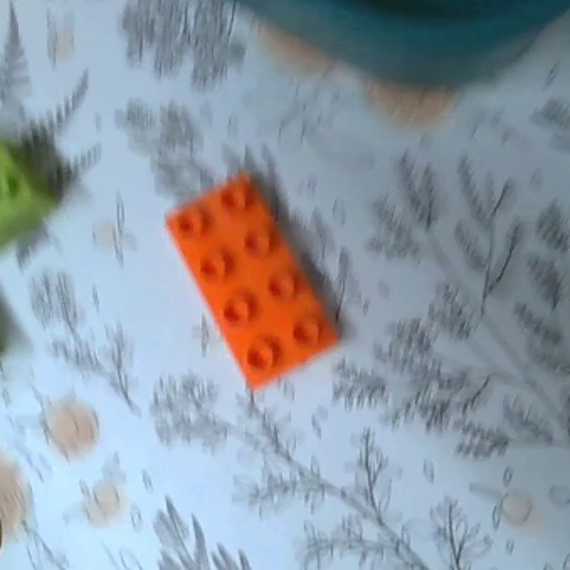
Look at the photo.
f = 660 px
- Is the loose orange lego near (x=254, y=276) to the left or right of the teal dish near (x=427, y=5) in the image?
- left
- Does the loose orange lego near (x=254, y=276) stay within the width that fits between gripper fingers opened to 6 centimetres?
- yep
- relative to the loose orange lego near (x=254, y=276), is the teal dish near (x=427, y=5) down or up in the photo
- up
